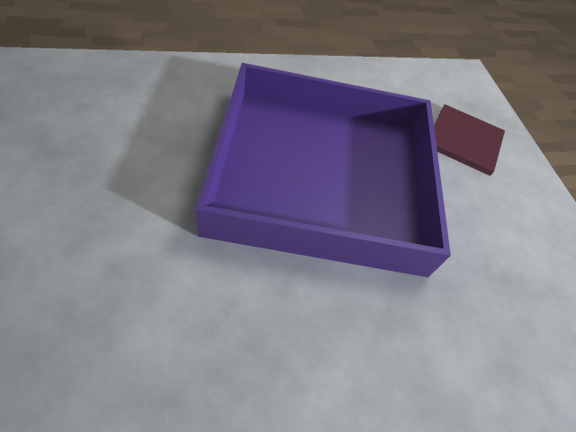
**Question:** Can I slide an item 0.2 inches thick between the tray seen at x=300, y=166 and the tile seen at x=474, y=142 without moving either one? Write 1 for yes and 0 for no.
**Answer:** 1

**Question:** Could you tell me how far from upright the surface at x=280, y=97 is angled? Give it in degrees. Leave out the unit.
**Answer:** 0

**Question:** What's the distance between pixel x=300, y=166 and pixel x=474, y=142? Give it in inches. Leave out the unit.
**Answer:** 8.3

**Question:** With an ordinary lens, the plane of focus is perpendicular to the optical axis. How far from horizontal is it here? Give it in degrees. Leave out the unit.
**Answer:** 35

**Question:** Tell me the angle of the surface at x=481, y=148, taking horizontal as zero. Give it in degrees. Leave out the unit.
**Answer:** 0

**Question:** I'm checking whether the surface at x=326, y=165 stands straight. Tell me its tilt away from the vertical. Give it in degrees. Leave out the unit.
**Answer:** 90

